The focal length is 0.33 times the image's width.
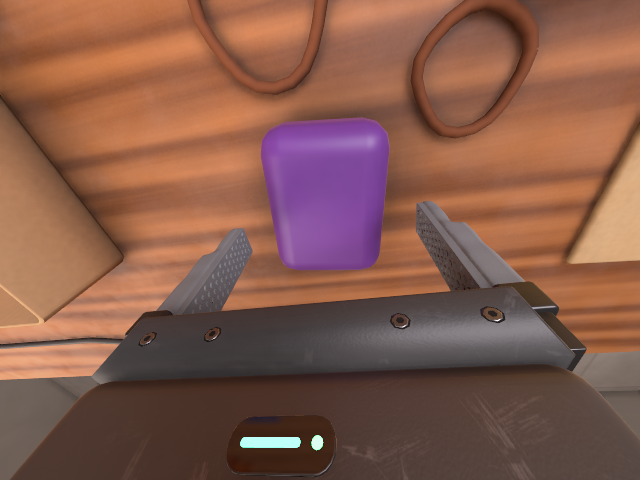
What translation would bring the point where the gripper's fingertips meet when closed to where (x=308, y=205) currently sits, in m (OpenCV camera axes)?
(-0.013, -0.017, 0.012)

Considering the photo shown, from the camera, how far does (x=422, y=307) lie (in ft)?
0.193

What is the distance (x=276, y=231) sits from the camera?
186 mm

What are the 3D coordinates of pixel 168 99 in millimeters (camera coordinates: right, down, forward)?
(-117, -109, 179)

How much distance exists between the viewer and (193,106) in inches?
7.11

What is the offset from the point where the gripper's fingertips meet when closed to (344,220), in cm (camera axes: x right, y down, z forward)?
(1.3, -0.7, 1.6)

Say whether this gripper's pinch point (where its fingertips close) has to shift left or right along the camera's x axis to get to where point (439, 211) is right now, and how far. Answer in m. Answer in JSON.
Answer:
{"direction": "right", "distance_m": 0.059}

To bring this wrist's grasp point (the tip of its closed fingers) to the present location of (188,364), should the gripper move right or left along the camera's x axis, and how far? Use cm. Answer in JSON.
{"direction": "left", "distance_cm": 3.8}

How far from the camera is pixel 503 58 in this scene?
0.504ft

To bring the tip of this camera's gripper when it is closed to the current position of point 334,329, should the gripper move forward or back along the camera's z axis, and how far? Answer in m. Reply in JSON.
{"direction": "back", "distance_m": 0.094}

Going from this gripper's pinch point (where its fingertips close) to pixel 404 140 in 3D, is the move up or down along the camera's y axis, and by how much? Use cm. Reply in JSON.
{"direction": "up", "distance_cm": 7.2}

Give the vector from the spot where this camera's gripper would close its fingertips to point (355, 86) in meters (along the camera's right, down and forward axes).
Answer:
(0.021, -0.104, 0.015)

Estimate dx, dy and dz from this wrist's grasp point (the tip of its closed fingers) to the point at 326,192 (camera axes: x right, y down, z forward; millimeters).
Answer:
(-1, -25, 6)

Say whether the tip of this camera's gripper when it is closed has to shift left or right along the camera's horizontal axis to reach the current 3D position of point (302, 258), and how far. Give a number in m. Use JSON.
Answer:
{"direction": "left", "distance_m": 0.019}

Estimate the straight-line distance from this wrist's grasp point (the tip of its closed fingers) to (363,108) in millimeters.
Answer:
98

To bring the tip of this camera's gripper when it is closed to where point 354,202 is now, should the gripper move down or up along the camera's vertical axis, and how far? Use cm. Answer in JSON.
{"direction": "up", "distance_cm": 1.9}

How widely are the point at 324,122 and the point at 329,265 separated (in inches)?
4.20

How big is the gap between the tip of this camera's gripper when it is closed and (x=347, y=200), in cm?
2.6

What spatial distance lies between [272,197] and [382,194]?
79mm

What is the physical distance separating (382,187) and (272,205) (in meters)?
0.081
